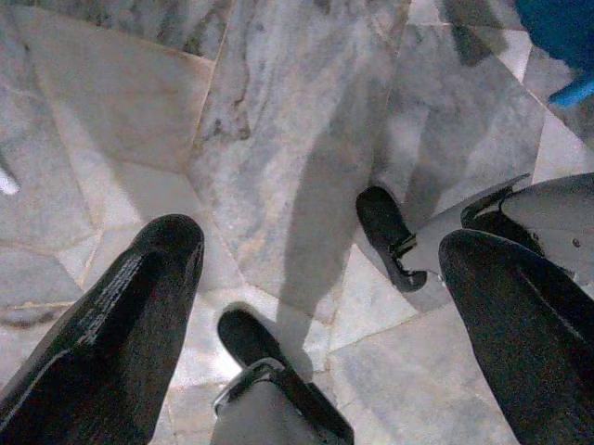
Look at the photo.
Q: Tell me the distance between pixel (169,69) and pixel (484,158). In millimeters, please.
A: 563 mm
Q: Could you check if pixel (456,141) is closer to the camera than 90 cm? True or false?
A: true
